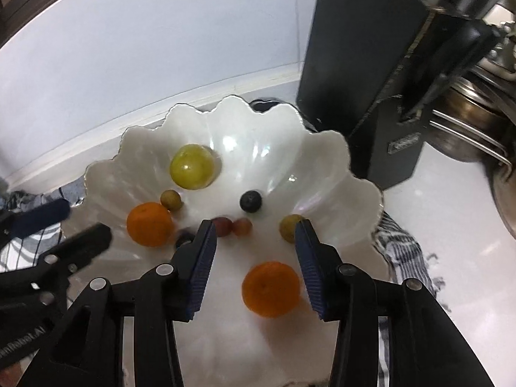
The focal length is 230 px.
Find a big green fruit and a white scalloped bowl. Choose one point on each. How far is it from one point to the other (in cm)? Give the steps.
Big green fruit: pixel (191, 167), depth: about 22.3 cm
White scalloped bowl: pixel (252, 137), depth: about 24.5 cm
Difference across the image: about 6.7 cm
Depth difference = 24.5 - 22.3 = 2.2 cm
Straight-line distance = sqrt(difference across the image^2 + depth difference^2) = sqrt(6.7^2 + 2.2^2) = 7.1 cm
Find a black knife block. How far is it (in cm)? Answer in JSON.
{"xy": [358, 53], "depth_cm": 14.3}
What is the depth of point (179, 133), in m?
0.253
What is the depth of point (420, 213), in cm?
20.5
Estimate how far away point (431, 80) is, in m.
0.106
